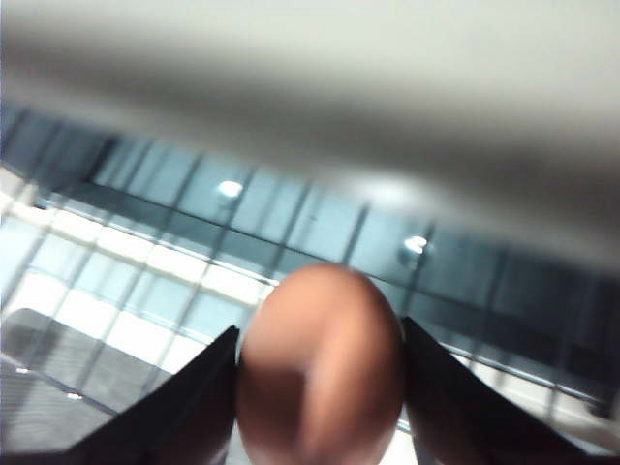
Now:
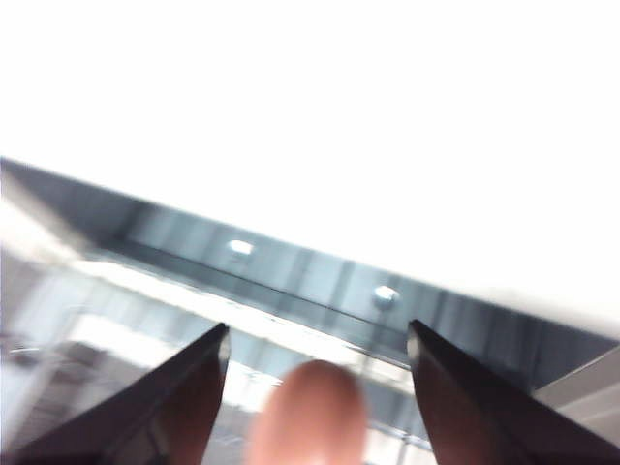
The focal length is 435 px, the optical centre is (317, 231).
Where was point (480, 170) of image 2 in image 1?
out of view
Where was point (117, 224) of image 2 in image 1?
[81, 165]
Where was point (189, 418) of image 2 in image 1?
on the gripper
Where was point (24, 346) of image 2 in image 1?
out of view
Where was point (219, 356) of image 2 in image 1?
on the gripper
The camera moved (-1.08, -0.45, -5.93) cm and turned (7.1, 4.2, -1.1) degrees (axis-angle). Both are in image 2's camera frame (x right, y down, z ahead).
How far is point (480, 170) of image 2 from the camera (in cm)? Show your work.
Match in image 1: out of view, so can't triangulate
Depth ≈ 7.8 cm
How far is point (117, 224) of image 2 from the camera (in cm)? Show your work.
Match in image 1: (81, 165)
Lens distortion: small
With the camera's turn undone = (81, 165) rotated by (-7.1, -4.2, 1.1) degrees = (42, 213)
Shift in x = 42 − 117 = -75 px
Pixels from centre = 42 − 317 = -275 px
Depth = (focal length × move right − pixels from centre × move ahead) ÷ shift = (435 × (-1.08) − (-275) × (-5.93)) ÷ (-75) = (-469.8 − 1630.75) ÷ (-75) = -2100.55 ÷ (-75) = 28.0 cm
